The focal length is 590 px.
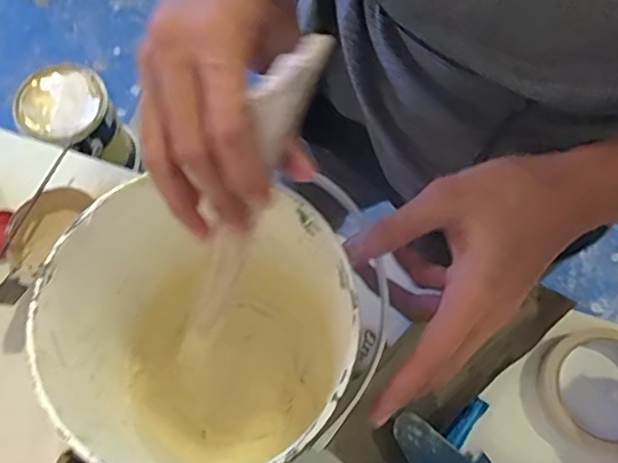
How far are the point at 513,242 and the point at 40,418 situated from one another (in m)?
0.397

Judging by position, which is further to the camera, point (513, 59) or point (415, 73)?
point (415, 73)

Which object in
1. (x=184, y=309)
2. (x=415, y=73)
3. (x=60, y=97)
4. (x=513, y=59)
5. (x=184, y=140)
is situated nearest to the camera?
(x=184, y=140)

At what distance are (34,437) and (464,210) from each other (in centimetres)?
38.7

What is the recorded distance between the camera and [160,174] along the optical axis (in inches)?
10.88

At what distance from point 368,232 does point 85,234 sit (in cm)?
15.5

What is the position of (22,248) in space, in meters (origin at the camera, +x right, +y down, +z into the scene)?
(-0.255, 0.016, 0.511)

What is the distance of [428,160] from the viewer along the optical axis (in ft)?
1.582

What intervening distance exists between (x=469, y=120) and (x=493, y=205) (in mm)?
142

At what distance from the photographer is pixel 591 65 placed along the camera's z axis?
12.56 inches

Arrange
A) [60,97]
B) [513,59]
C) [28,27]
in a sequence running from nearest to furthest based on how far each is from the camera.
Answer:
[513,59] → [60,97] → [28,27]

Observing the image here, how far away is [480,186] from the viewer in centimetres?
30.1

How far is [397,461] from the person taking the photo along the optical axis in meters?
0.456

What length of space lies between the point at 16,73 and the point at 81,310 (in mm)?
1518

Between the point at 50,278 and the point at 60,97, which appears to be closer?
the point at 50,278

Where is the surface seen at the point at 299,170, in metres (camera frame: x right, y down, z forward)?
(-0.005, -0.028, 0.275)

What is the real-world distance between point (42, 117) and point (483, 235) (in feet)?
3.106

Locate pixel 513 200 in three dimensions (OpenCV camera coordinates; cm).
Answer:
(10.1, -1.4, 29.7)

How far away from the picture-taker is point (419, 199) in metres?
0.311

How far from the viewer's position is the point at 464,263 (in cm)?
29.6

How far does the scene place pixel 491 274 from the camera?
288 millimetres

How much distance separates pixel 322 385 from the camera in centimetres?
48.0
